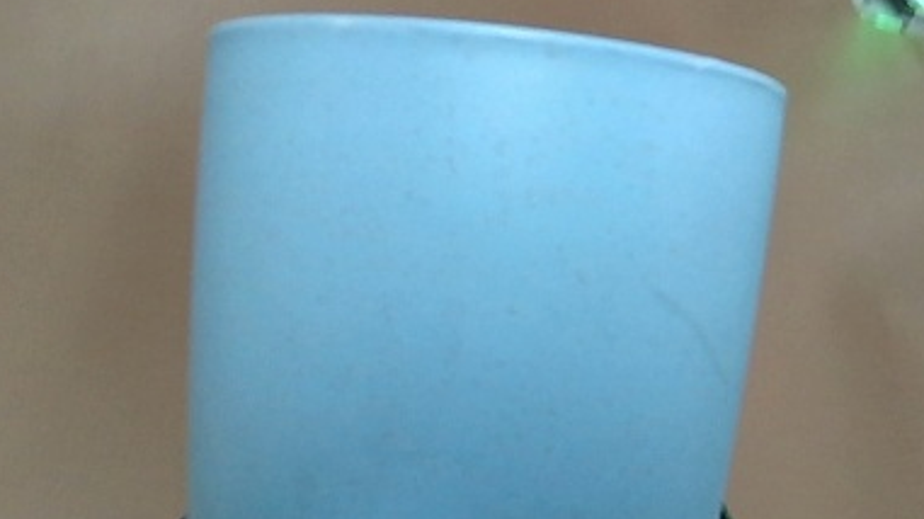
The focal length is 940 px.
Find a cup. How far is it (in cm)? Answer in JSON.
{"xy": [483, 238], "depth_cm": 9.8}
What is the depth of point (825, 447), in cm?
59.0
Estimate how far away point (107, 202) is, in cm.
51.2
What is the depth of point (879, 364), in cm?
64.7
